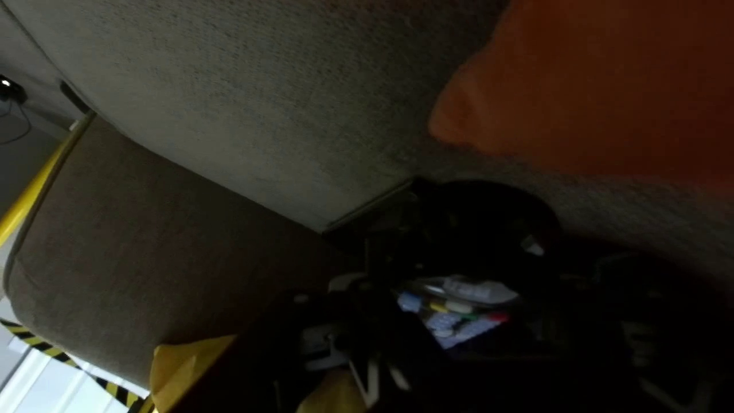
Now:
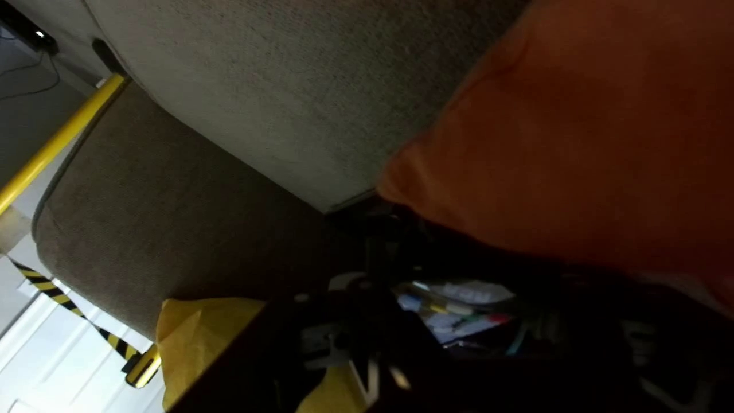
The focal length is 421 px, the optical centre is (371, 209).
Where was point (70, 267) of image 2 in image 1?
[50, 323]
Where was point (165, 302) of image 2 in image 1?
[157, 348]
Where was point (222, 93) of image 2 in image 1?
[190, 112]
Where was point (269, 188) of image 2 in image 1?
[257, 212]
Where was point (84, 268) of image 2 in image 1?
[64, 323]
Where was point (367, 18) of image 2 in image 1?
out of view
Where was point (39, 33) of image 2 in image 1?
[5, 82]
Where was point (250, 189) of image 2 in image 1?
[237, 216]
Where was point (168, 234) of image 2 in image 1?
[153, 275]
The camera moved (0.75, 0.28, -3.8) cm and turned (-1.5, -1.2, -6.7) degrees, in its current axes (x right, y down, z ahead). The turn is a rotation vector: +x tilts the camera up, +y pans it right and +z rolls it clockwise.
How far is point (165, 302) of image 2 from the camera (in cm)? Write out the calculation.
Match in image 1: (157, 348)
Lens distortion: small
With the camera's turn undone = (157, 348) rotated by (1.5, 1.2, 6.7) degrees = (156, 310)
Disparity in x = 156 - 165 = -9 px, too small to triangulate
Estimated depth ~ 56.7 cm
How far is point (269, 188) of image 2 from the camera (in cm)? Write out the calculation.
Match in image 1: (257, 212)
Lens distortion: small
With the camera's turn undone = (257, 212) rotated by (1.5, 1.2, 6.7) degrees = (267, 188)
Disparity in x = 267 - 269 = -2 px, too small to triangulate
Estimated depth ~ 58.2 cm
